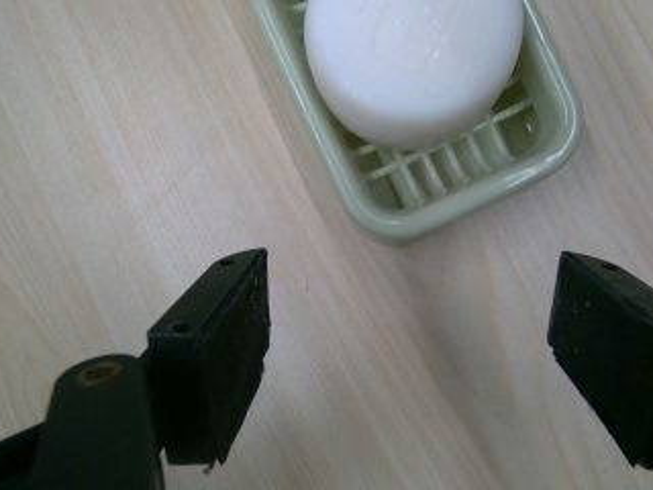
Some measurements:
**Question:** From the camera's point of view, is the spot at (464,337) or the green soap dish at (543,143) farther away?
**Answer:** The farther one is the spot at (464,337).

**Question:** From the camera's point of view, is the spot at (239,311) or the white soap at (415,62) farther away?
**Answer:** The farther one is the white soap at (415,62).

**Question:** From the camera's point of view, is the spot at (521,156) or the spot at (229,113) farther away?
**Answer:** The farther one is the spot at (229,113).

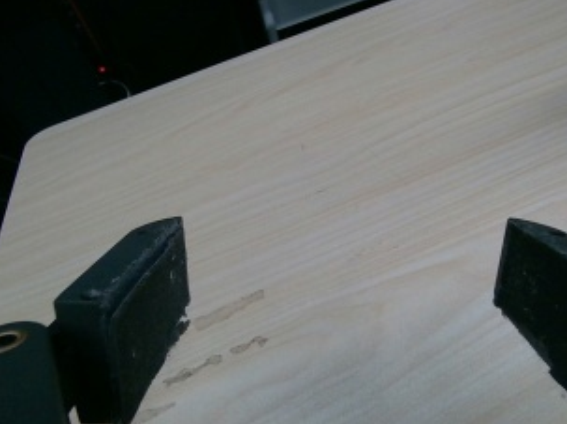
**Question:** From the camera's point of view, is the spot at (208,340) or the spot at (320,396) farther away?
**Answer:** The farther one is the spot at (208,340).

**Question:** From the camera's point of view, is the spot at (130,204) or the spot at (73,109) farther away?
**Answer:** The farther one is the spot at (73,109).

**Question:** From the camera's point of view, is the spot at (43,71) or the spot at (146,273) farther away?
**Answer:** The farther one is the spot at (43,71).

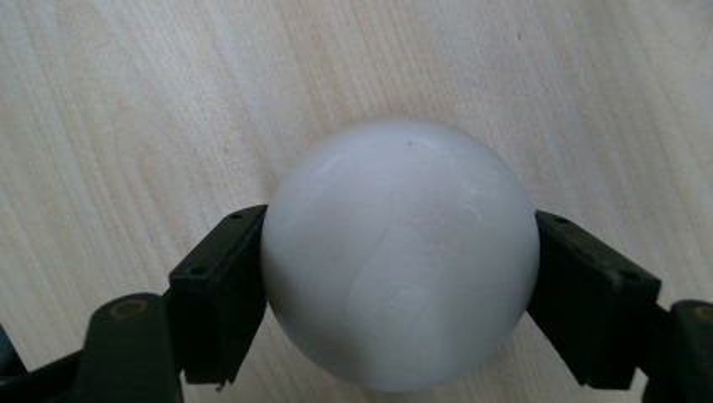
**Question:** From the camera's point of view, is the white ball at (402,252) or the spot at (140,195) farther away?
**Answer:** The farther one is the spot at (140,195).

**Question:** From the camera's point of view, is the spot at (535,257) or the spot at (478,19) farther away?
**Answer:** The farther one is the spot at (478,19).

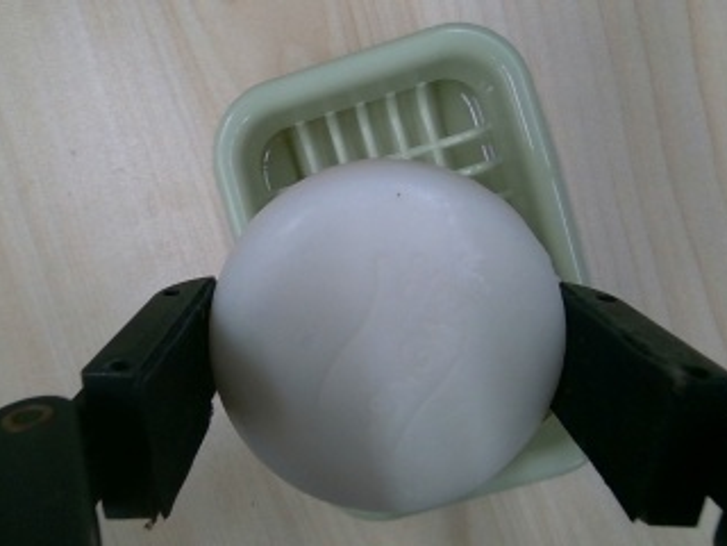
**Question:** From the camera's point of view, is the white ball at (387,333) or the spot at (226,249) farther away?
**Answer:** The farther one is the spot at (226,249).

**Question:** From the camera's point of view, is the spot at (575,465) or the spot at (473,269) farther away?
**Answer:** The farther one is the spot at (575,465).

